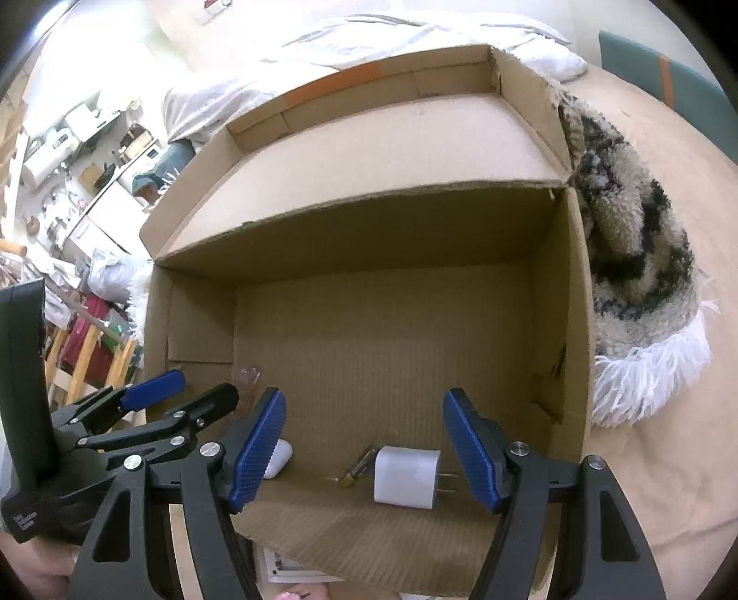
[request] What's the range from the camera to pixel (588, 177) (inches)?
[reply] 5.3 in.
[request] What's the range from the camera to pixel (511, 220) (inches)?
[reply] 4.6 in.
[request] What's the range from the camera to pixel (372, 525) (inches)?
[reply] 5.8 in.
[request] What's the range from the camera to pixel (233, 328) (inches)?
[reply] 10.6 in.
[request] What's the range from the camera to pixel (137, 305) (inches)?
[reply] 14.2 in.
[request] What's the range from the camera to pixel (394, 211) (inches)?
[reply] 4.8 in.
